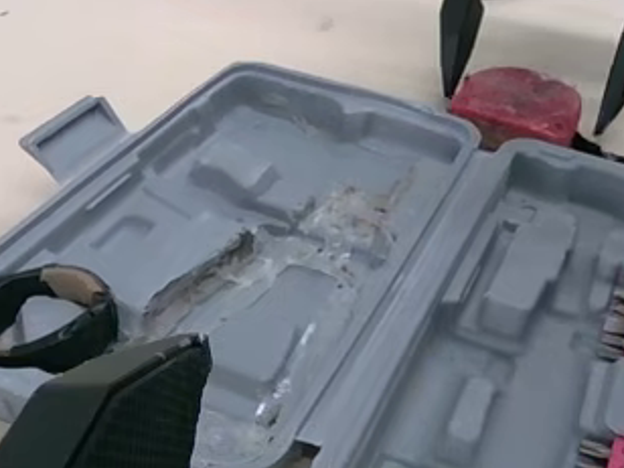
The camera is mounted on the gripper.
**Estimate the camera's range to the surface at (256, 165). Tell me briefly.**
Looks like 31.4 cm.

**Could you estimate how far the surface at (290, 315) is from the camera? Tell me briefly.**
26.4 cm.

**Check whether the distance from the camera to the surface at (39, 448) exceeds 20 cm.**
No

